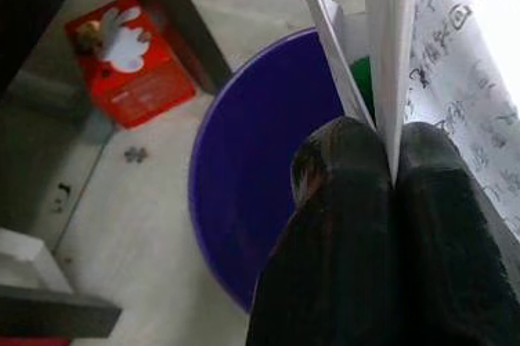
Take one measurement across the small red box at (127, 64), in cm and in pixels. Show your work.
Physical size ~ 16.1 cm
Endpoints: (99, 8), (154, 115)
Size in pixels = sqrt((154 - 99)**2 + (115 - 8)**2) = 120 px
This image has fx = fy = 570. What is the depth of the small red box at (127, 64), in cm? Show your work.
Depth = focal length * physical size / size in pixels = 570 * 16.1 / 120 = 76.5 cm
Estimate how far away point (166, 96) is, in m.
0.786
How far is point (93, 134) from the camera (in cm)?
80.5
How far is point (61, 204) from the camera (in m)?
0.775
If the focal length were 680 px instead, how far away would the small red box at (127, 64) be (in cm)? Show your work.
Depth = focal length * physical size / size in pixels = 680 * 16.1 / 120 = 91.2 cm
